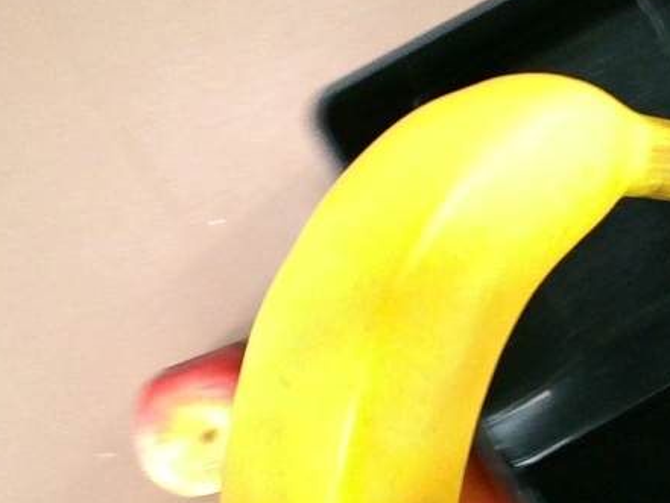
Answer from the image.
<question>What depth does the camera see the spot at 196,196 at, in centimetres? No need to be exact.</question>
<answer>32</answer>
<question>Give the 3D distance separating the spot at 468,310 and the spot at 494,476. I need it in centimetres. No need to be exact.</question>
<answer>22</answer>
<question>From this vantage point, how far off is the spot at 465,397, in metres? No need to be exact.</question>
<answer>0.10</answer>
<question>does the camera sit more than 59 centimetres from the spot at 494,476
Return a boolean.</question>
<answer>false</answer>
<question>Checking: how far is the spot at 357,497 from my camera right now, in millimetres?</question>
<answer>91</answer>
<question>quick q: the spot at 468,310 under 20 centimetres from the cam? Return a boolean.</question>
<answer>true</answer>
